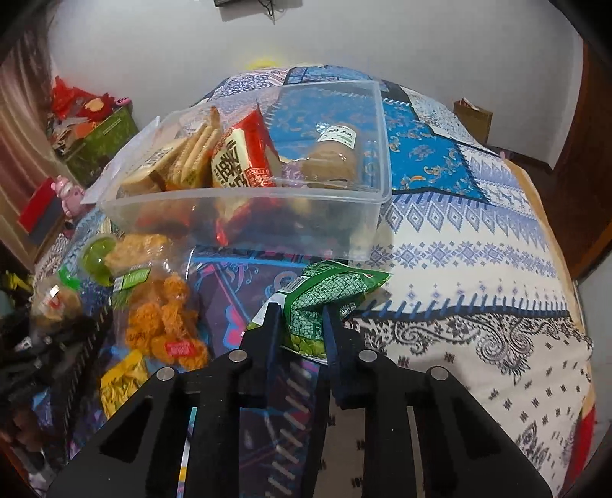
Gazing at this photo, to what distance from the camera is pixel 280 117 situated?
0.287 metres

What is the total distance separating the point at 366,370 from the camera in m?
0.068

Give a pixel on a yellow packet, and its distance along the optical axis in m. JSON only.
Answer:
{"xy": [122, 379], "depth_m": 0.097}

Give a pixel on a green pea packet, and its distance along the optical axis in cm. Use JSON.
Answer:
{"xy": [325, 291], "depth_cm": 11.4}

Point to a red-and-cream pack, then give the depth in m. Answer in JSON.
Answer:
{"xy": [241, 161], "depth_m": 0.140}

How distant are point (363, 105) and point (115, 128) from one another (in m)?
1.620

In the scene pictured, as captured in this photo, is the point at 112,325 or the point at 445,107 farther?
the point at 445,107

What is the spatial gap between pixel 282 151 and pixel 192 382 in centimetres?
24.1

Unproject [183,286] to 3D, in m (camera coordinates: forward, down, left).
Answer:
(0.142, 0.021, 0.076)

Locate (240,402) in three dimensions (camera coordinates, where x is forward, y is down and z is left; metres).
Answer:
(0.062, 0.046, 0.018)

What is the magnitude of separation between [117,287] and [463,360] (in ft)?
0.726

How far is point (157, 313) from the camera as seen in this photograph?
12.5 cm

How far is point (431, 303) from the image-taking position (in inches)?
5.15

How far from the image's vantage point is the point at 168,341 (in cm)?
12.1

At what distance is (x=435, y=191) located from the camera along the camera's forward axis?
179 millimetres

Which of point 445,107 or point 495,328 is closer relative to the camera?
point 495,328

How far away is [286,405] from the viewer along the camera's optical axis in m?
0.107

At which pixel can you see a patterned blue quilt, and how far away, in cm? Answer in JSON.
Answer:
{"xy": [471, 245], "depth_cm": 14.2}

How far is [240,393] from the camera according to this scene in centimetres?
6.2

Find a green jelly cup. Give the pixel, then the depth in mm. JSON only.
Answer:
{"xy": [98, 257], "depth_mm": 174}

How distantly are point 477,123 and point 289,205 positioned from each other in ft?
3.922

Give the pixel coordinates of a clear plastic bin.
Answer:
(245,215)
